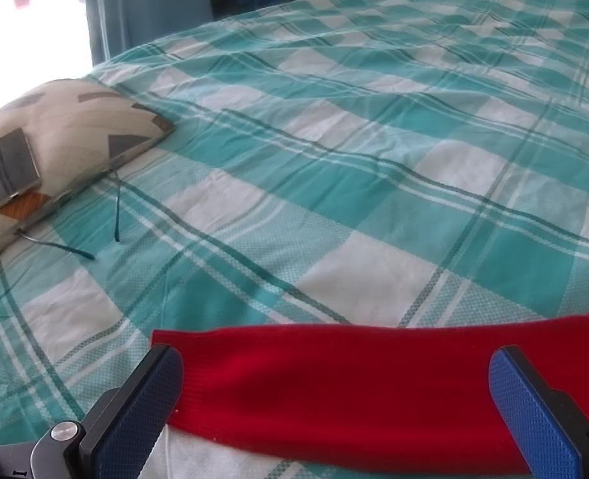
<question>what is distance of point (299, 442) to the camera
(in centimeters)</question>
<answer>19.8cm</answer>
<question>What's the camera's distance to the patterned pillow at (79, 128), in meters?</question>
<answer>0.444m</answer>
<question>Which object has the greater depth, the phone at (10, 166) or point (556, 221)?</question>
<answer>The phone at (10, 166)</answer>
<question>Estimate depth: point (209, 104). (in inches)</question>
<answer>21.1in</answer>
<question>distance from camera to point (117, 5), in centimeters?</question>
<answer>133.9cm</answer>
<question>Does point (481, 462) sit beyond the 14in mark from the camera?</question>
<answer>No</answer>
